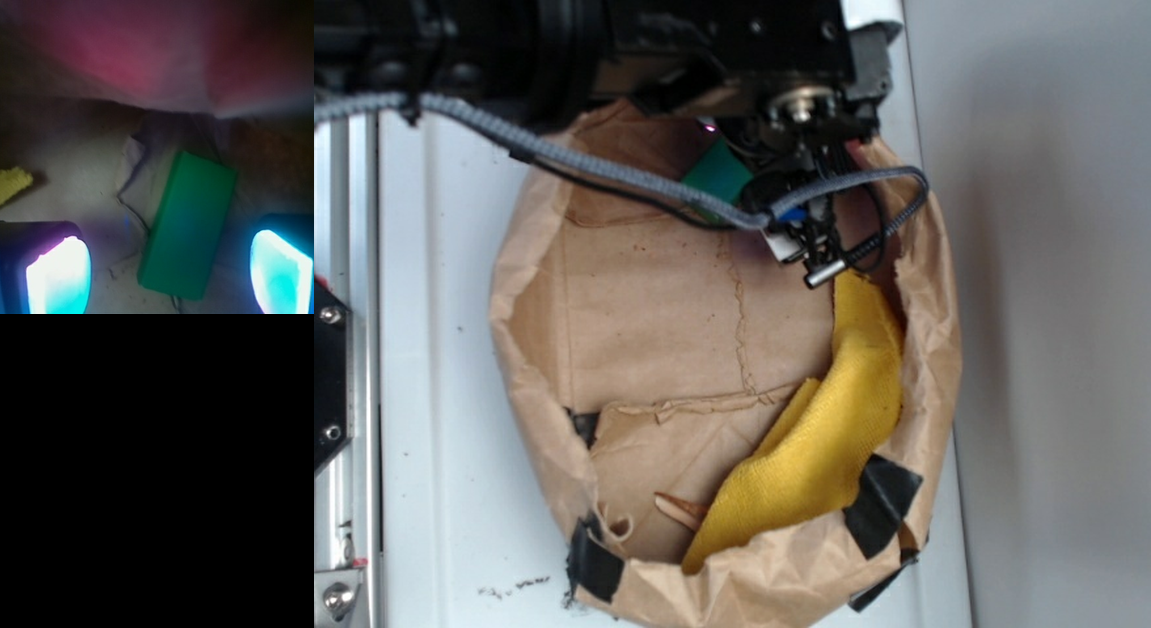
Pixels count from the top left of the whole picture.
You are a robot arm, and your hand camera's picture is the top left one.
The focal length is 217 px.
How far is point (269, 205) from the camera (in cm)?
11.5
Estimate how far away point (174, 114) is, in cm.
11.7
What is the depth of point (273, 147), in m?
0.117
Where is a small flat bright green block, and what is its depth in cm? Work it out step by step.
Location: (188, 226)
Endpoints: (167, 294), (208, 160)
Size in pixels = √((208 − 167)² + (294 − 160)²) = 140 px
Actual size ≈ 6.2 cm
Depth = focal length × actual size ÷ size in pixels = 217 × 6.2 ÷ 140 = 9.6 cm
